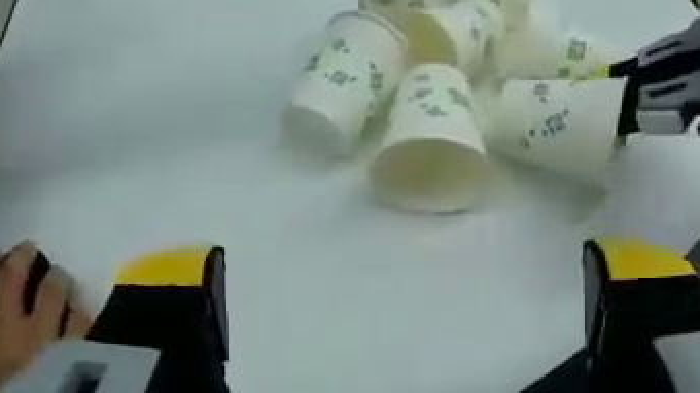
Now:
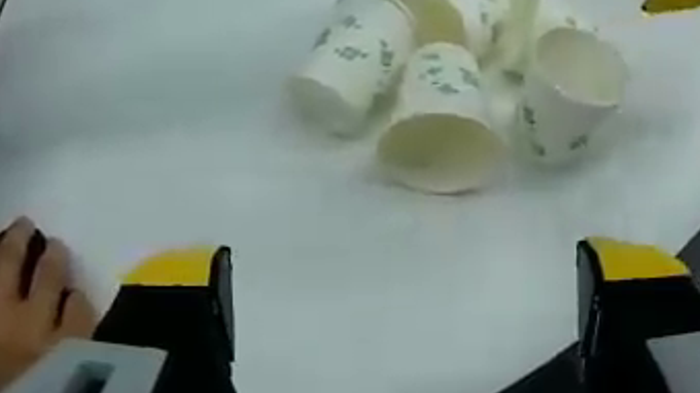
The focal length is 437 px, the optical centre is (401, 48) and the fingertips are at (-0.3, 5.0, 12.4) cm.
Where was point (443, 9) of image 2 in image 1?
[433, 28]
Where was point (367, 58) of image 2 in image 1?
[356, 82]
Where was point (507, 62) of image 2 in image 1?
[500, 76]
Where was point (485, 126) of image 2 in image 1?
[475, 148]
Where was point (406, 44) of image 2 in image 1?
[396, 65]
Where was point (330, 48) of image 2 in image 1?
[320, 73]
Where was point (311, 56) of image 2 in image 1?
[302, 82]
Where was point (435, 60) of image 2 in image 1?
[425, 82]
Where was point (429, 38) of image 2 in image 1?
[419, 58]
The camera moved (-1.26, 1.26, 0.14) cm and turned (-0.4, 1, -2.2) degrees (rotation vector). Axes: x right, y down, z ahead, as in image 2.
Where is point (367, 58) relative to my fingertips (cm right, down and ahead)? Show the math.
Match in image 1: (356, 82)
Lens distortion: small
With the camera's turn undone = (356, 82) rotated by (0.4, -1, 2.2) degrees = (347, 77)
Disparity in x = 347 - 367 = -20 px
Pixels from centre = 347 - 401 = -54 px
Depth = (focal length * move right - pixels from centre * move ahead) / disparity = (437 * (-1.26) - (-54) * 0.14) / (-20) = (-550.62 - (-7.56)) / (-20) = -543.06 / (-20) = 27.2 cm
Right of the camera = (x - centre x) * depth / focal length = (367 - 401) * 27.2 / 437 = -2.1 cm
Down from the camera = (y - centre y) * depth / focal length = (58 - 48) * 27.2 / 437 = 0.6 cm
From the fingertips = (right, down, depth) - fingertips = (-2.1, 0.6, 27.2) - (-0.3, 5.0, 12.4) = (-1.8, -4.4, 14.8) cm
Would closing now pinch that exact spot? no
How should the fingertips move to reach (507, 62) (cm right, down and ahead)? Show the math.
Match in image 1: (500, 76)
Lens distortion: small
With the camera's turn undone = (500, 76) rotated by (0.4, -1, 2.2) degrees = (491, 76)
Disparity in x = 491 - 507 = -16 px
Pixels from centre = 491 - 401 = 90 px
Depth = (focal length * move right - pixels from centre * move ahead) / disparity = (437 * (-1.26) - 90 * 0.14) / (-16) = (-550.62 - 12.6) / (-16) = -563.22 / (-16) = 35.2 cm
Right of the camera ≈ 8.7 cm
Down from the camera ≈ 1.2 cm
From the fingertips = (right, down, depth) - fingertips = (8.7, 1.2, 35.2) - (-0.3, 5.0, 12.4) = (9.0, -3.8, 22.8) cm
Would closing now pinch that exact spot? no
